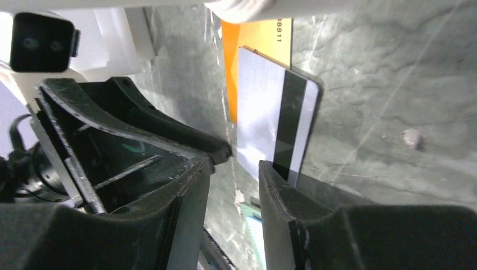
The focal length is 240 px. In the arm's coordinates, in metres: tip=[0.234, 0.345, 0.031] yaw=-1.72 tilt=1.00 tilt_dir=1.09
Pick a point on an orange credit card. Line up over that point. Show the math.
Orange credit card: pixel (264, 36)
Going straight down, the gripper lands at: (256, 154)
Error right in the picture ~ 0.003 m
Error up in the picture ~ 0.073 m
Picture right, in the arm's axes = (cos(yaw), sin(yaw)) = (cos(-1.72), sin(-1.72)) = (-0.149, -0.989)
Picture up, in the arm's axes = (-sin(yaw), cos(yaw)) = (0.989, -0.149)
Move = error right * picture right + error up * picture up = 0.003 * (-0.149, -0.989) + 0.073 * (0.989, -0.149) = (0.072, -0.014) m
Target = tip + move = (0.234, 0.345) + (0.072, -0.014) = (0.306, 0.331) m
Distance to move = sqrt(0.072**2 + (-0.014)**2) = 0.073 m
Lined up to begin with (within 0.02 m)? 0.073 >= 0.02, so no
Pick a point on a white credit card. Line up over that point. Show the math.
White credit card: pixel (277, 98)
Going straight down, the gripper lands at: (256, 154)
Error right in the picture ~ 0.014 m
Error up in the picture ~ 0.046 m
Picture right, in the arm's axes = (cos(yaw), sin(yaw)) = (cos(-1.72), sin(-1.72)) = (-0.149, -0.989)
Picture up, in the arm's axes = (-sin(yaw), cos(yaw)) = (0.989, -0.149)
Move = error right * picture right + error up * picture up = 0.014 * (-0.149, -0.989) + 0.046 * (0.989, -0.149) = (0.043, -0.021) m
Target = tip + move = (0.234, 0.345) + (0.043, -0.021) = (0.277, 0.324) m
Distance to move = sqrt(0.043**2 + (-0.021)**2) = 0.048 m
Lined up to begin with (within 0.02 m)? 0.048 >= 0.02, so no
